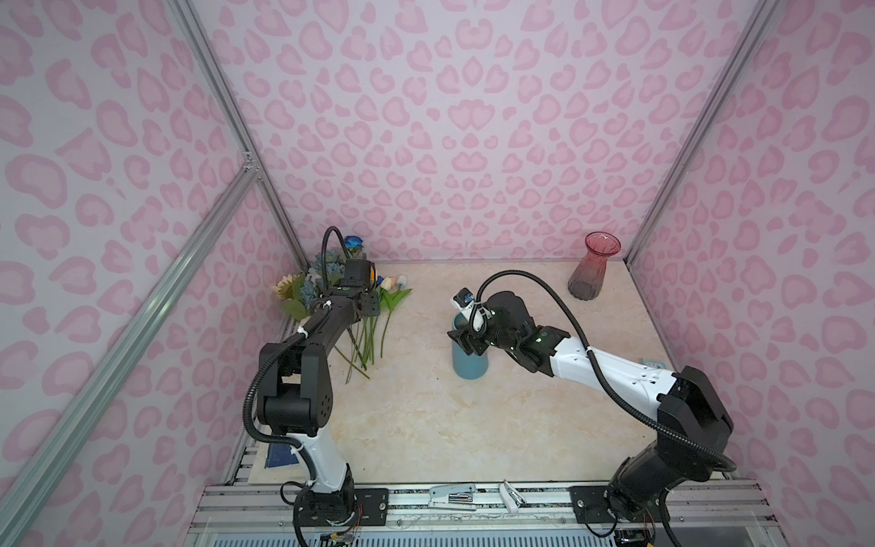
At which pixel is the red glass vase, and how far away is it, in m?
(585, 281), 1.062 m
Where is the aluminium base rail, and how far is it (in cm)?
(519, 515), 73.8 cm
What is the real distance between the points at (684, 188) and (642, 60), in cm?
38.9
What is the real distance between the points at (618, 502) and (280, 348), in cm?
66.9
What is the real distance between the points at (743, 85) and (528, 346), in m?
0.81
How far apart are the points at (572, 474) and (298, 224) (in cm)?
107.9
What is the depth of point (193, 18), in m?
0.70
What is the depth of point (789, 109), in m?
0.69
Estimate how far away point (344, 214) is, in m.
1.10
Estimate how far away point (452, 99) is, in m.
0.86
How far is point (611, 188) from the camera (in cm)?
104.4
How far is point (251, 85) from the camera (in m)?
0.82
